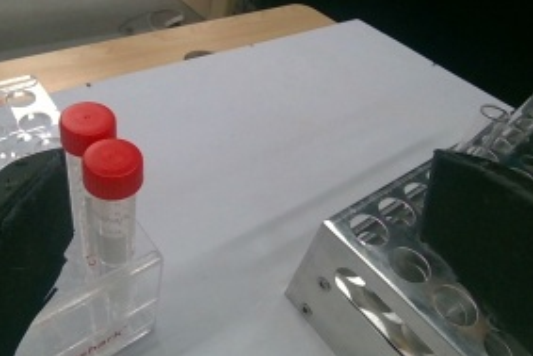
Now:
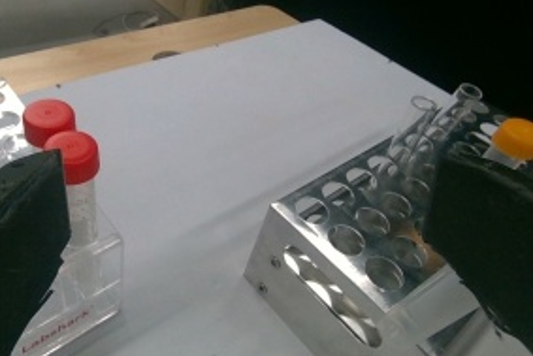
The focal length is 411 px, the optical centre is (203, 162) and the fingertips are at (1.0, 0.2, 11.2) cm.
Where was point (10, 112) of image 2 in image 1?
[41, 112]
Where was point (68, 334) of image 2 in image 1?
[99, 355]
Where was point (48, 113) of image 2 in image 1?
[86, 119]
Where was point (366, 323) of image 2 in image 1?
out of view
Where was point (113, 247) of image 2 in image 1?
[152, 266]
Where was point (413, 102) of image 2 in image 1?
[482, 111]
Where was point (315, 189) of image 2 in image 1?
[371, 205]
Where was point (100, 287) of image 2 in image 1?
[135, 307]
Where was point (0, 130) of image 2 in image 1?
[30, 132]
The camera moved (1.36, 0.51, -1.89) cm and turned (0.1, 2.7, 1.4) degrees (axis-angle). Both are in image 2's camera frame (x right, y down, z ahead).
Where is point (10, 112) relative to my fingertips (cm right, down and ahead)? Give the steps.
Same point in image 1: (41, 112)
Lens distortion: small
Corrected for the turn = (41, 112) rotated by (-0.1, -2.7, -1.4) degrees = (17, 116)
Shift in x = 17 − 10 = 7 px, too small to triangulate
Estimated depth ≈ 25.0 cm
Right of the camera = (x − centre x) × depth / focal length = (10 − 203) × 25.0 / 411 = -11.7 cm
Down from the camera = (y − centre y) × depth / focal length = (112 − 162) × 25.0 / 411 = -3.0 cm
Offset = (right, down, depth) − fingertips = (-11.7, -3.0, 25.0) − (1.0, 0.2, 11.2) = (-12.7, -3.2, 13.8) cm
Between the fingers? no
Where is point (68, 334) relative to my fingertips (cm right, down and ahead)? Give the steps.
Same point in image 1: (99, 355)
Lens distortion: small
Corrected for the turn = (99, 355) rotated by (-0.1, -2.7, -1.4) degrees = (83, 361)
Shift in y = 361 − 334 = 27 px
Pixels from centre = 361 − 162 = 199 px
Depth = (focal length × move down − pixels from centre × move ahead) / shift = (411 × 0.51 − 199 × (-1.89)) / 27 = (209.61 − (-376.11)) / 27 = 585.72 / 27 = 21.7 cm
Right of the camera = (x − centre x) × depth / focal length = (68 − 203) × 21.7 / 411 = -7.1 cm
Down from the camera = (y − centre y) × depth / focal length = (334 − 162) × 21.7 / 411 = 9.1 cm
Offset = (right, down, depth) − fingertips = (-7.1, 9.1, 21.7) − (1.0, 0.2, 11.2) = (-8.1, 8.9, 10.5) cm
Between the fingers? no
